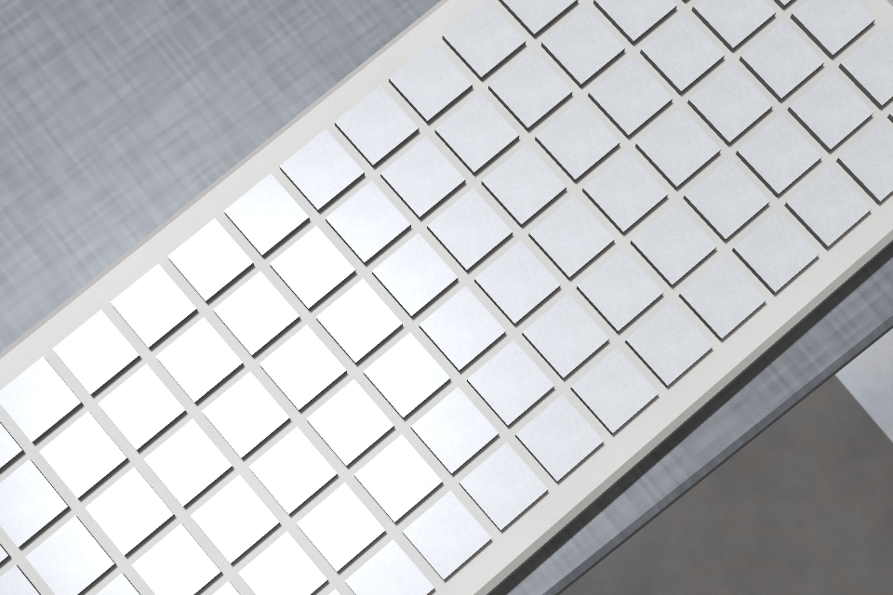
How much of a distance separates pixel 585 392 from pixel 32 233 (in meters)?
0.157

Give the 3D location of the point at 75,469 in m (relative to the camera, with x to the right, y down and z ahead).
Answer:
(-0.094, 0.044, 0.462)

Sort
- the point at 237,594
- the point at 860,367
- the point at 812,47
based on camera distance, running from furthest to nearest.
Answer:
the point at 860,367 → the point at 812,47 → the point at 237,594

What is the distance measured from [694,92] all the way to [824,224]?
0.050m

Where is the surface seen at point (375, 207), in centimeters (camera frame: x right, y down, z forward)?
(-1.9, -2.4, 47.9)

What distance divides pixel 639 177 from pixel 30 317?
0.168 metres

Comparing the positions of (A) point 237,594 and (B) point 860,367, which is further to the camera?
(B) point 860,367

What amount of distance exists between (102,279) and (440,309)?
8.9 centimetres

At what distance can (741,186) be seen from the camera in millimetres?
480

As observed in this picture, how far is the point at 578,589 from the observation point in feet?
3.554

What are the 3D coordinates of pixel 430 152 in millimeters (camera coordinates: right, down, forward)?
(-4, -39, 483)

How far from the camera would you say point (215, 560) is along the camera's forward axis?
459mm

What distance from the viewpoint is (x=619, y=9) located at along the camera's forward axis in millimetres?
492

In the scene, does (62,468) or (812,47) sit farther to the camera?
(812,47)

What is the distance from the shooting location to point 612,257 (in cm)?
47.5

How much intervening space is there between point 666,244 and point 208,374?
0.124 meters

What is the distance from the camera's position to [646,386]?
467 mm

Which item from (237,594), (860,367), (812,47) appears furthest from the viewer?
(860,367)

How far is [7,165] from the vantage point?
1.639 ft

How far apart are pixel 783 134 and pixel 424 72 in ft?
0.319

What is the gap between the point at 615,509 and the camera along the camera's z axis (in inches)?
18.76

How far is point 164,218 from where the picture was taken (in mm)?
496

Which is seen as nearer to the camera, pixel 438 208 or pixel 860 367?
pixel 438 208
